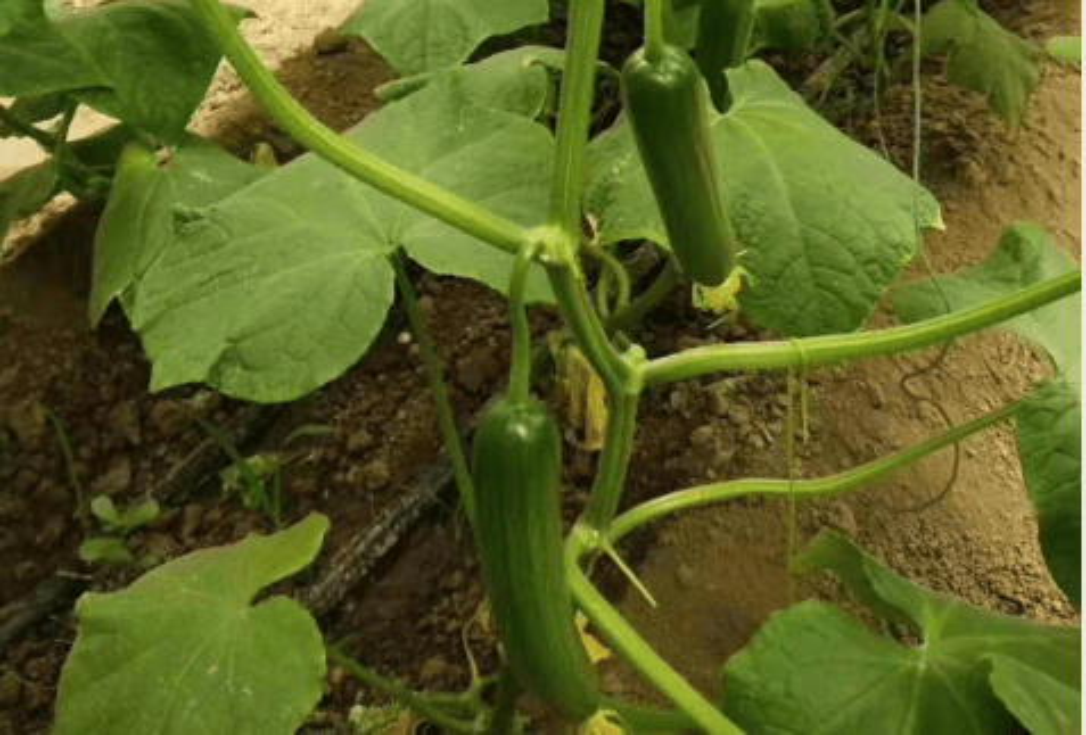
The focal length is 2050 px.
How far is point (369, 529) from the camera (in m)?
1.214
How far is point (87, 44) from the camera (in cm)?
111.9
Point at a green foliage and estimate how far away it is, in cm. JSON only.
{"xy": [340, 258], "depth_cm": 95.1}
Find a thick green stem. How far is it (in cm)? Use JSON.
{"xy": [859, 340], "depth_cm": 81.0}
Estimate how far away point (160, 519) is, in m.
1.264
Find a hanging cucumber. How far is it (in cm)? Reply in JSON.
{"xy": [527, 535], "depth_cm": 74.3}
